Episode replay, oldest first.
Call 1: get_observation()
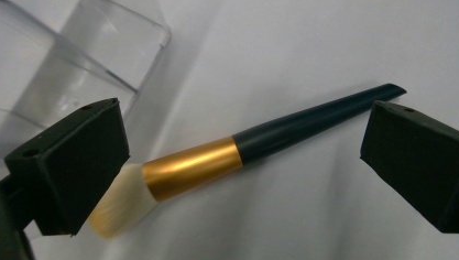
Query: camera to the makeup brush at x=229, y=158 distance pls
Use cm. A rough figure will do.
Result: 12
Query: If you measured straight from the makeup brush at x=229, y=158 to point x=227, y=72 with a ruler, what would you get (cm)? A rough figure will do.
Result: 5
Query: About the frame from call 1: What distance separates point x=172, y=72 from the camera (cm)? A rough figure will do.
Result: 14
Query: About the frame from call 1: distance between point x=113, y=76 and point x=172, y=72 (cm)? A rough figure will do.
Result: 3
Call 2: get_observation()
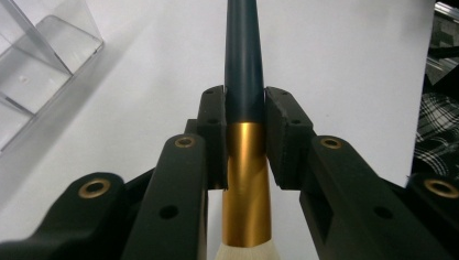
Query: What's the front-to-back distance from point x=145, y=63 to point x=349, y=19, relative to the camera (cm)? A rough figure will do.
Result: 6
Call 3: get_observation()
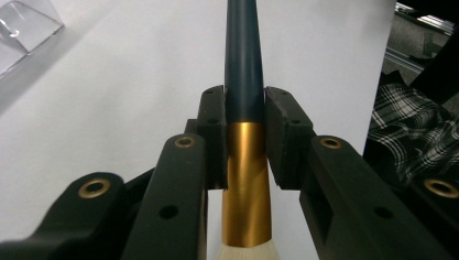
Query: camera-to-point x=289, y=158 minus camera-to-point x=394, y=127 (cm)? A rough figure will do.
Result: -18
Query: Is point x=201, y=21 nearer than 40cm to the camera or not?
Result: yes
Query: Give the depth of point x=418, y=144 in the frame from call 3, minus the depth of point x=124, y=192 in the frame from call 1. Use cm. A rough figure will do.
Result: 14
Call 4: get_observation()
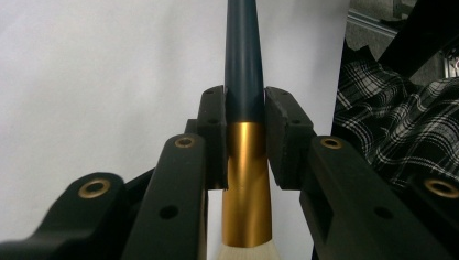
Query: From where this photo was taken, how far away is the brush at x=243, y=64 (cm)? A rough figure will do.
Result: 9
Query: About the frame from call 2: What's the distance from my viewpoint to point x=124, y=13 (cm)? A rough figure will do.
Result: 23
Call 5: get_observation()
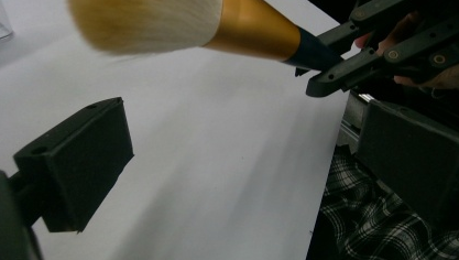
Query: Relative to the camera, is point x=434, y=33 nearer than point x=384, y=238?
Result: yes
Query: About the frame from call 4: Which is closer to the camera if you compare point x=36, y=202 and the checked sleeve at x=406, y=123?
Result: point x=36, y=202
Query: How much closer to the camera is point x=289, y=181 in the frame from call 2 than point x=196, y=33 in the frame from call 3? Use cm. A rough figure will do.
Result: 16
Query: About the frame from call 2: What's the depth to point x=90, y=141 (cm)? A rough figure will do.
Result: 18
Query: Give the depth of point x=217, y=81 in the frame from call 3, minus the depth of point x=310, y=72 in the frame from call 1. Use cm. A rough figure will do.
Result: 8
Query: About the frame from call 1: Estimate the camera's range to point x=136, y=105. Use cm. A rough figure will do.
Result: 14
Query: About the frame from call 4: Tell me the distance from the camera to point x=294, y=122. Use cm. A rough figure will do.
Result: 8
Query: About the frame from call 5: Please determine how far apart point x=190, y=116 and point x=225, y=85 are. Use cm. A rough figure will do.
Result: 6
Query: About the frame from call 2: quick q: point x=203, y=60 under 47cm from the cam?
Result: yes
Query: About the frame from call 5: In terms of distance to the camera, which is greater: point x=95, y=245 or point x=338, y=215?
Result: point x=338, y=215
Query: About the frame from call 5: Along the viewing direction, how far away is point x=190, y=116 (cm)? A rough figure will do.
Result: 22
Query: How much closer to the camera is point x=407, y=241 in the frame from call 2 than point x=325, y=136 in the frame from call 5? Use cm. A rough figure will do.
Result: 24
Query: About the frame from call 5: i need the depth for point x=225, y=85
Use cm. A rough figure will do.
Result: 26
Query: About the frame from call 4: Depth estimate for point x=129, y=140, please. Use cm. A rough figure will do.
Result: 17
